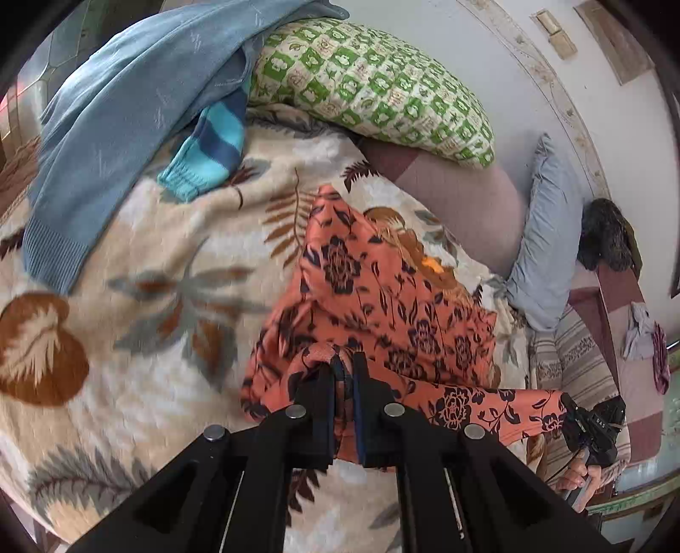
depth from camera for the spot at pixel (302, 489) 20.5 cm
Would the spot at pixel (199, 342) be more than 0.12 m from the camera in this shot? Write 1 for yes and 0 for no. 1
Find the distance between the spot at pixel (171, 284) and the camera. 21.2 cm
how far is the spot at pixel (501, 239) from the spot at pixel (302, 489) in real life 71.4 cm
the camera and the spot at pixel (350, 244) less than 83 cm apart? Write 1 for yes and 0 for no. 1
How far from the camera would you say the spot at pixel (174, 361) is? 18.4 cm
